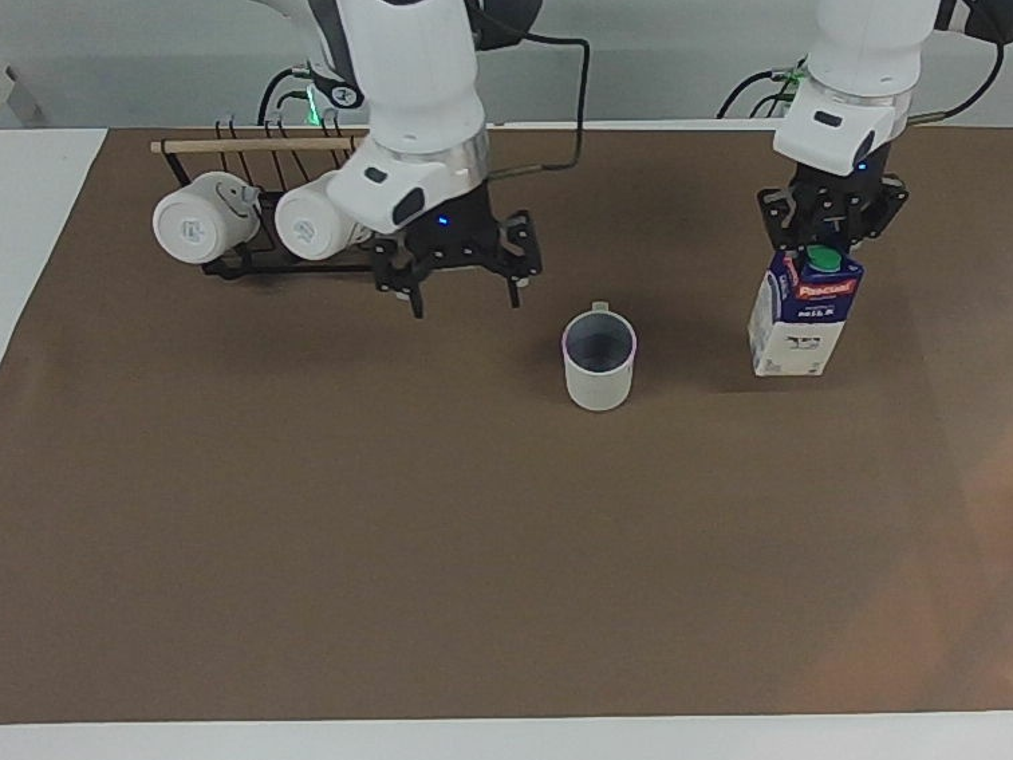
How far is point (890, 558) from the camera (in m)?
0.877
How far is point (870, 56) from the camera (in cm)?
60.5
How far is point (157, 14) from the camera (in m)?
1.761
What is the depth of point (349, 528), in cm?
88.1
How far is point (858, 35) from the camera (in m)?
0.594
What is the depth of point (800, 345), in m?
0.867
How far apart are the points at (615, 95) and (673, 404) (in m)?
1.200
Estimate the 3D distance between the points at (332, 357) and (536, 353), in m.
0.248
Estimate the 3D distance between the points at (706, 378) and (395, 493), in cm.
38.4
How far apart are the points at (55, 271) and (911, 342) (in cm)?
110.6
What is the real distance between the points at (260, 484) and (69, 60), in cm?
144.2
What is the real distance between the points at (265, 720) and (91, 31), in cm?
160.0
